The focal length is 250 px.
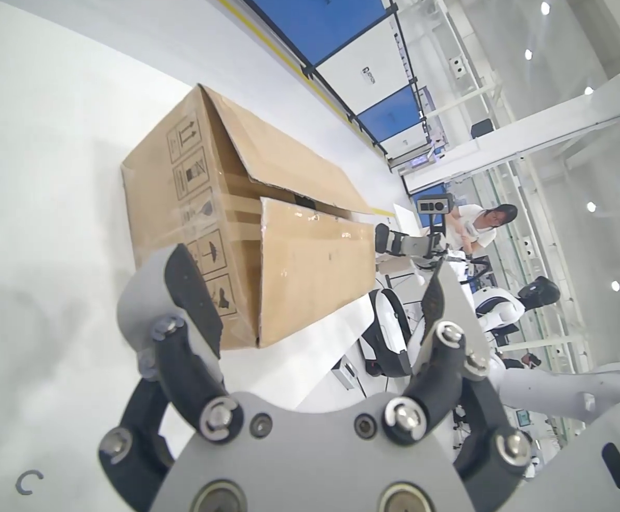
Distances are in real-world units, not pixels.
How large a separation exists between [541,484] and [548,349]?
6.961m

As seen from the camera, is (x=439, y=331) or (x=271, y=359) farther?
(x=271, y=359)

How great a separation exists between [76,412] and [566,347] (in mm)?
7382

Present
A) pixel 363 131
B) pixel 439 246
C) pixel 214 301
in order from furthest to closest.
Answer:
pixel 363 131 → pixel 439 246 → pixel 214 301

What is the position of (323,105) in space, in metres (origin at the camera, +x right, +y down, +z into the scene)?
(0.167, -1.886, 3.040)

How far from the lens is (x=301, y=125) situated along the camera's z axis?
7.610 feet

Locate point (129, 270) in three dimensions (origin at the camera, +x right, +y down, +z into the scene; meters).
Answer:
(-0.208, 0.016, 0.281)

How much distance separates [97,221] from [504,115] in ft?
22.146

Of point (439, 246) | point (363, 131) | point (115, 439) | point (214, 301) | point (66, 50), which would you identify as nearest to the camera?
point (115, 439)

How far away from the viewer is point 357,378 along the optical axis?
1.873 meters

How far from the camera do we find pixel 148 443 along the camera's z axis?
68 millimetres

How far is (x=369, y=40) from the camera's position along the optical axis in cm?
249.0

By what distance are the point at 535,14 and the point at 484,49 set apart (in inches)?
40.67

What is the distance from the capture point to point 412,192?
6117 millimetres

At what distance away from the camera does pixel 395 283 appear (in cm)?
318.2

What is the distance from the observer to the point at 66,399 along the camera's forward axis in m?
0.209

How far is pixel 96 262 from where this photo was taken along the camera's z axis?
257mm

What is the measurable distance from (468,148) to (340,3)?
4318 millimetres

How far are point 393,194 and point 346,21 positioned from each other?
3154 millimetres

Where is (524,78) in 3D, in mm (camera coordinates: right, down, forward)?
(4153, -3446, 4282)

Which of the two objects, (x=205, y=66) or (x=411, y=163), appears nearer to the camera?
(x=205, y=66)

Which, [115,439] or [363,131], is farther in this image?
[363,131]

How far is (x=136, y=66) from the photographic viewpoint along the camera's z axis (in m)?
0.348
